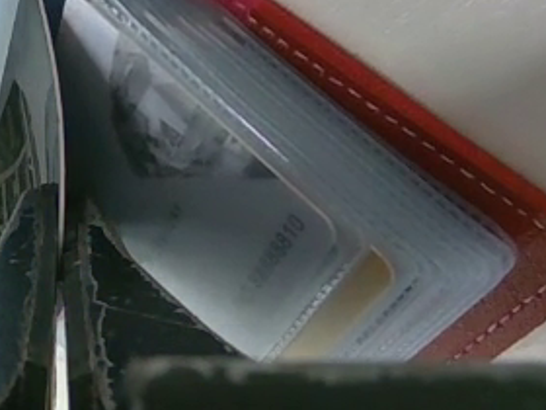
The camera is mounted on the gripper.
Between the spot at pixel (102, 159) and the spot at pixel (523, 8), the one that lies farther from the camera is the spot at pixel (102, 159).
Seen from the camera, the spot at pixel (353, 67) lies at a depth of 0.12 metres.
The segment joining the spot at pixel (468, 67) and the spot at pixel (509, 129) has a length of 0.01 metres.
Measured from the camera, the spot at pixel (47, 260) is 0.10 metres away.
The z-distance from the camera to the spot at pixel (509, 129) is 0.12 metres.
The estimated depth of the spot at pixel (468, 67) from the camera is 0.12 metres.
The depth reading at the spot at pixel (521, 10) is 0.11 metres.
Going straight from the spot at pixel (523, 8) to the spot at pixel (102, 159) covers 0.07 metres.
